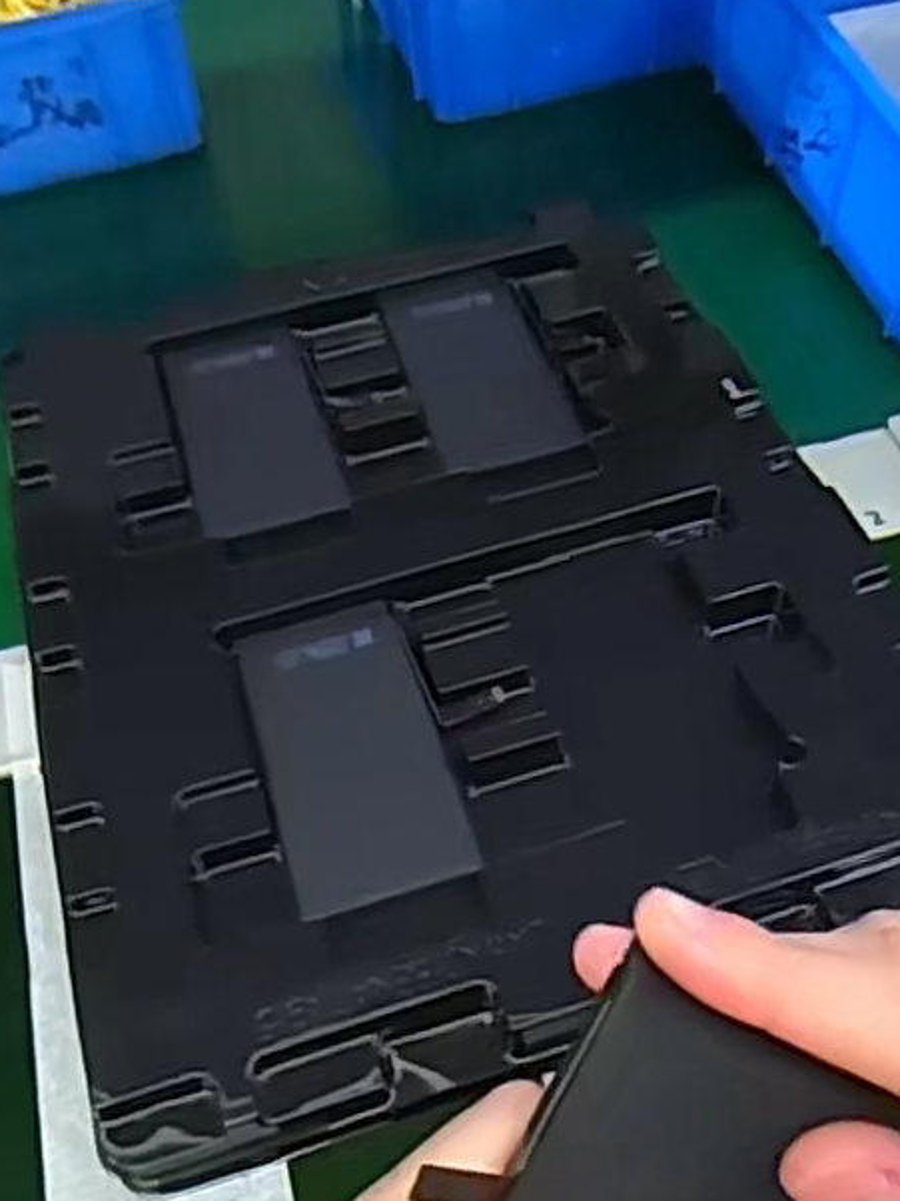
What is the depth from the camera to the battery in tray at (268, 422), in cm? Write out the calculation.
Edge pixels: (233, 341), (280, 527)
Actual size across the view ≈ 6.0 cm
Size in pixels = sqrt((280 - 233)^2 + (527 - 341)^2) = 192 px
Focal length ≈ 1190 px
Distance = focal length * actual size / size in pixels = 1190 * 6.0 / 192 = 37.2 cm
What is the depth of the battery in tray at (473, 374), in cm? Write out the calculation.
Edge pixels: (448, 280), (520, 464)
Actual size across the view ≈ 6.3 cm
Size in pixels = sqrt((520 - 448)^2 + (464 - 280)^2) = 198 px
Distance = focal length * actual size / size in pixels = 1190 * 6.3 / 198 = 37.9 cm
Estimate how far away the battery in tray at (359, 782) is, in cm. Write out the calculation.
Edge pixels: (317, 619), (396, 897)
Actual size across the view ≈ 7.2 cm
Size in pixels = sqrt((396 - 317)^2 + (897 - 619)^2) = 289 px
Distance = focal length * actual size / size in pixels = 1190 * 7.2 / 289 = 29.6 cm
